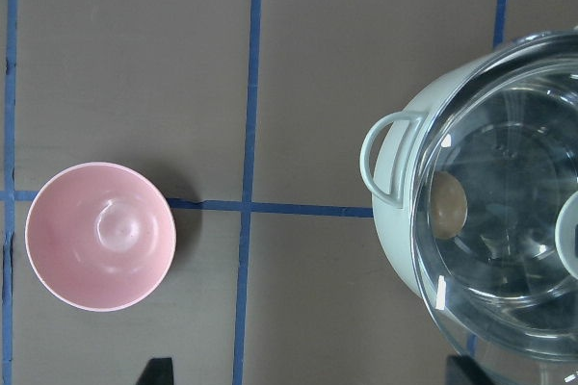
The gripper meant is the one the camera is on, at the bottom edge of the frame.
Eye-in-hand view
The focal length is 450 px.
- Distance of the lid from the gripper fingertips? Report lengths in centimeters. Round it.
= 33
